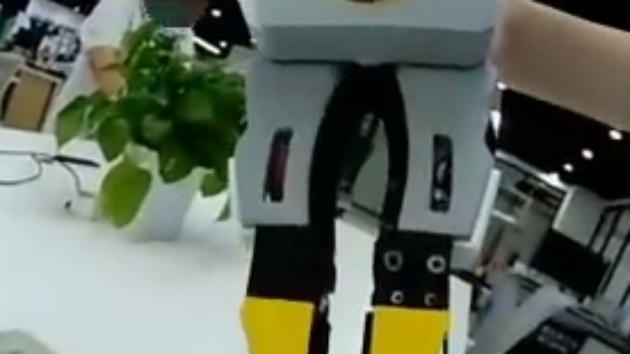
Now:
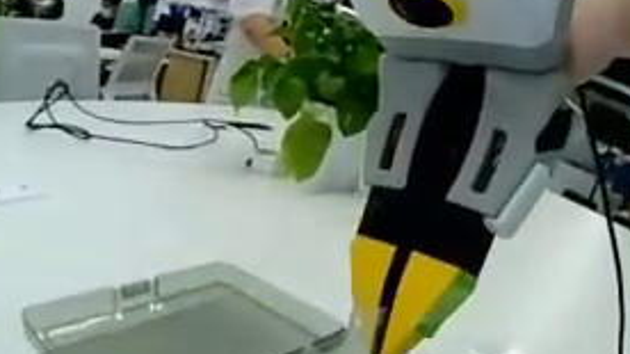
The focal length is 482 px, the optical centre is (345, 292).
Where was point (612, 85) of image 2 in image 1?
hidden
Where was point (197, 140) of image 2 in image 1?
[22, 175]
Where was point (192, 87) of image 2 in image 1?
[37, 110]
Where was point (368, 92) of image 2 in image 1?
[194, 136]
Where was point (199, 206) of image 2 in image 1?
[10, 254]
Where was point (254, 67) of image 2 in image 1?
[82, 104]
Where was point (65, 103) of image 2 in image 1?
out of view
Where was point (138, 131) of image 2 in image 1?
out of view
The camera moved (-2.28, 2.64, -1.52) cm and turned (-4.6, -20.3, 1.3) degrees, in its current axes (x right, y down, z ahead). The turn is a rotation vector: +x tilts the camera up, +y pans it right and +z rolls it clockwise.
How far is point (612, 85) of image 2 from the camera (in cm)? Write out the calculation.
In image 1: hidden, so can't triangulate
Estimated depth ≈ 453.3 cm
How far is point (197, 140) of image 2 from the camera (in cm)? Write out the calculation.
In image 1: (22, 175)
Lens distortion: too large to triangulate
Estimated depth ≈ 81.8 cm
